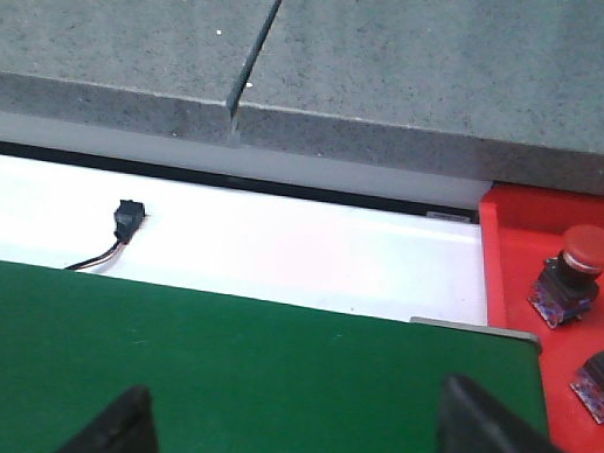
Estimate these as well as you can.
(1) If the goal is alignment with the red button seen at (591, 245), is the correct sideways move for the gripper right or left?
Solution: right
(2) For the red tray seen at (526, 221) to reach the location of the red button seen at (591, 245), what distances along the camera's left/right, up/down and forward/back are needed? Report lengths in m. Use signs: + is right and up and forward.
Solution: [+0.001, -0.025, -0.105]
